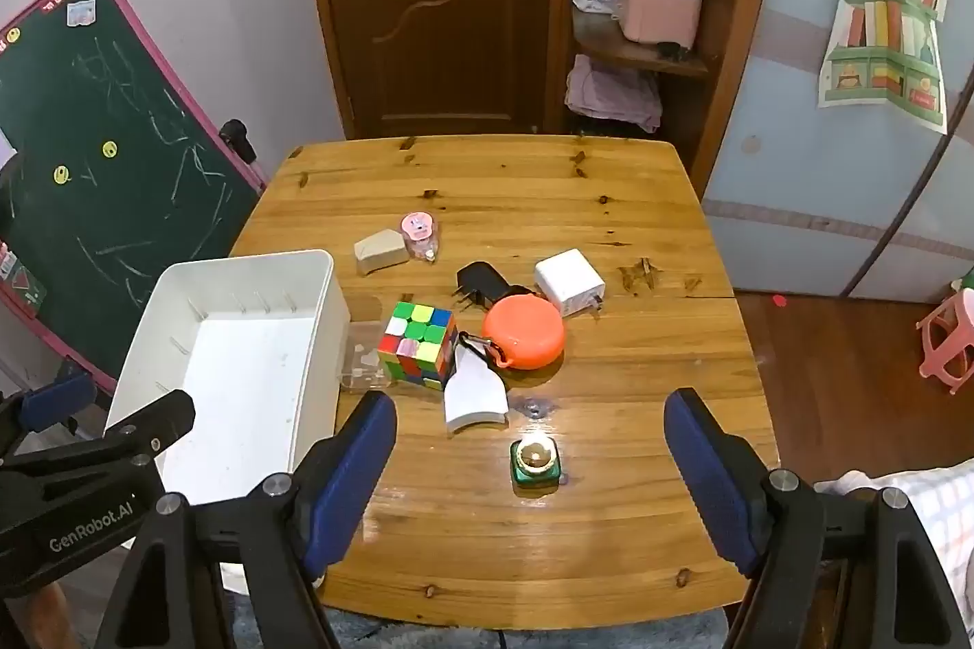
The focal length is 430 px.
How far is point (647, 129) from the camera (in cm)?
115.7
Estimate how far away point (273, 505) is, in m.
0.064
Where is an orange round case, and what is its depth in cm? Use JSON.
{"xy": [523, 325], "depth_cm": 38.4}
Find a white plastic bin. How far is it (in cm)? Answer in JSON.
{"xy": [248, 335], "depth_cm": 41.6}
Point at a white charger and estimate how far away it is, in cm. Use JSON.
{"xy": [565, 276], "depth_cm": 43.9}
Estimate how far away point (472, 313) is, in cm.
44.6
